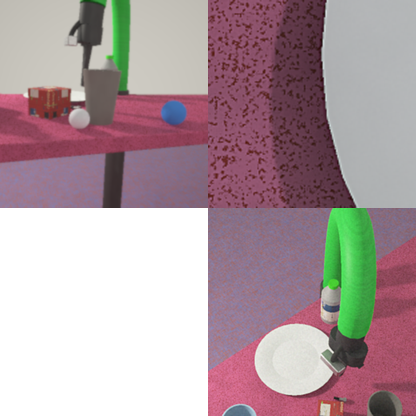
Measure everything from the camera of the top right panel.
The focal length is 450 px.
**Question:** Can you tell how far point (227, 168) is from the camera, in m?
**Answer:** 0.167 metres.

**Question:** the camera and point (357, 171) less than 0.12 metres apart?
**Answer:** No.

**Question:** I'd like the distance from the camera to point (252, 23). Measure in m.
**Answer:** 0.163 metres.

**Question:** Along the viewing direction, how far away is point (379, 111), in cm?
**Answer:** 16.0 centimetres.

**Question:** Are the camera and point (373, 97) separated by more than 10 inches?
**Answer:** No.

